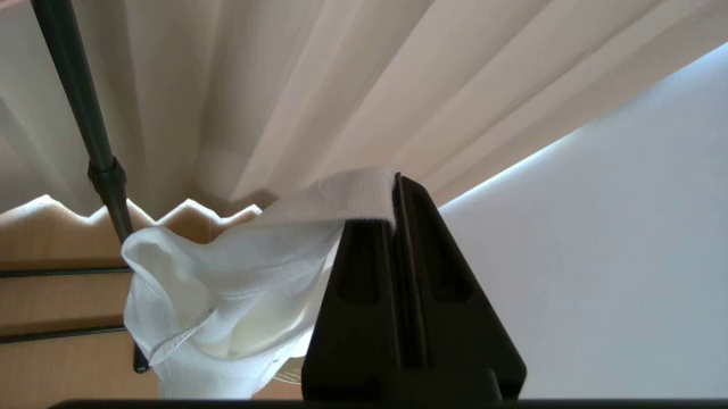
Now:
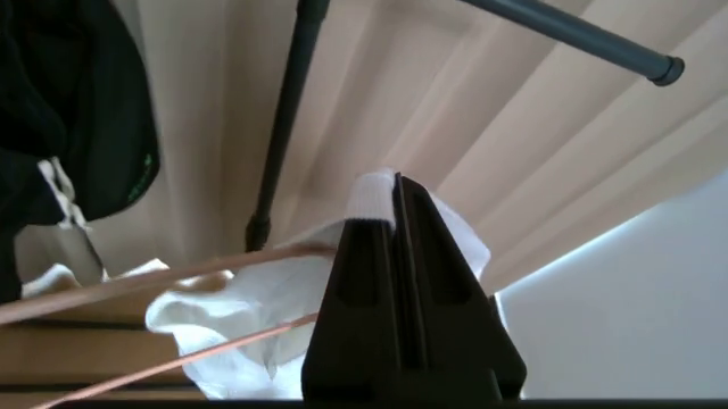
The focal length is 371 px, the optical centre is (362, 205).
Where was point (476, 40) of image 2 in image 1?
out of view
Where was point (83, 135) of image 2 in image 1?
out of view
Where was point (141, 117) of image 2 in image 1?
out of view
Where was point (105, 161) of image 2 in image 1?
out of view
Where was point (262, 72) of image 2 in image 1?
out of view
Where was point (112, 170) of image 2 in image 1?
out of view
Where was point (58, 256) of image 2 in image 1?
out of view
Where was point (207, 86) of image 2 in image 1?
out of view
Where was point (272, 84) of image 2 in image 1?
out of view
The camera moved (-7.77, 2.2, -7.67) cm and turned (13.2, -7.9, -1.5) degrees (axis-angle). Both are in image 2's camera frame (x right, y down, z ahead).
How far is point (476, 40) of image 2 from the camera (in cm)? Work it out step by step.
Match in image 1: out of view, so can't triangulate
Depth ≈ 55.5 cm
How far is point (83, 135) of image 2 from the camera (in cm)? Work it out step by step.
Match in image 1: out of view, so can't triangulate
Depth ≈ 49.3 cm
